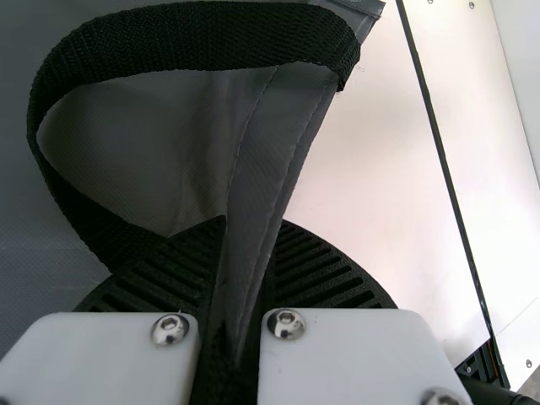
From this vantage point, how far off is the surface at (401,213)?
46 cm
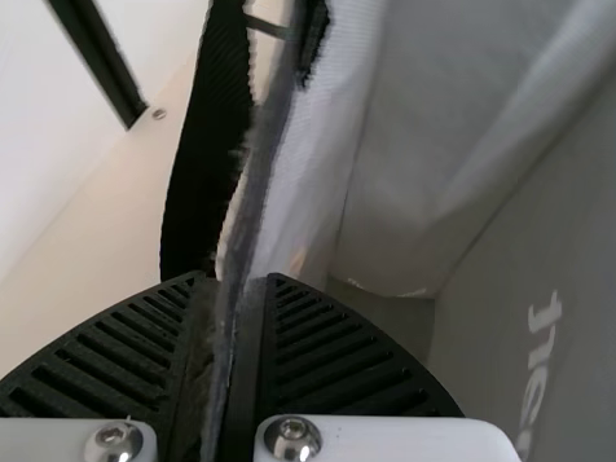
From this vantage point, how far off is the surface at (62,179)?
51 cm
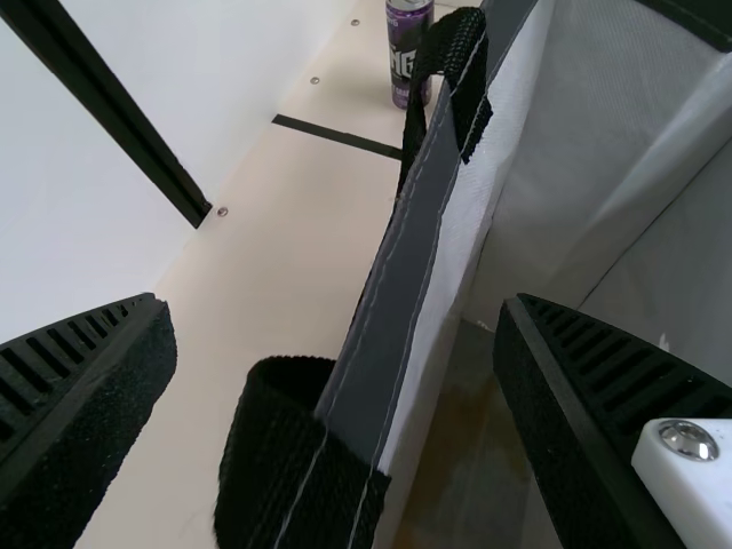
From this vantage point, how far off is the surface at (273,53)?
60 cm
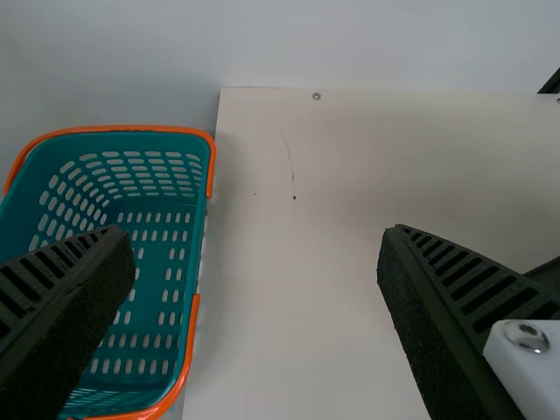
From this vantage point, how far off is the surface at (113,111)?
65 cm
